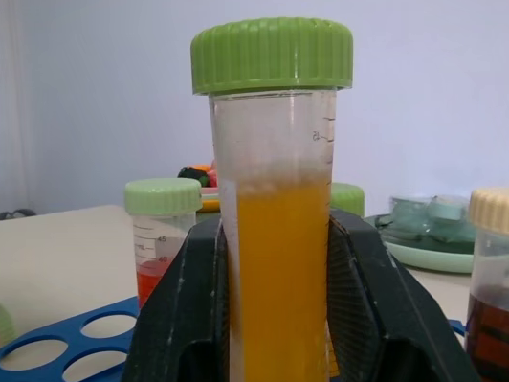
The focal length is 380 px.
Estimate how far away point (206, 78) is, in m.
0.071
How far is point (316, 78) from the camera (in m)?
0.068
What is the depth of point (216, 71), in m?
0.069
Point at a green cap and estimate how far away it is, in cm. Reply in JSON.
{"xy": [269, 53], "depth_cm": 6.5}
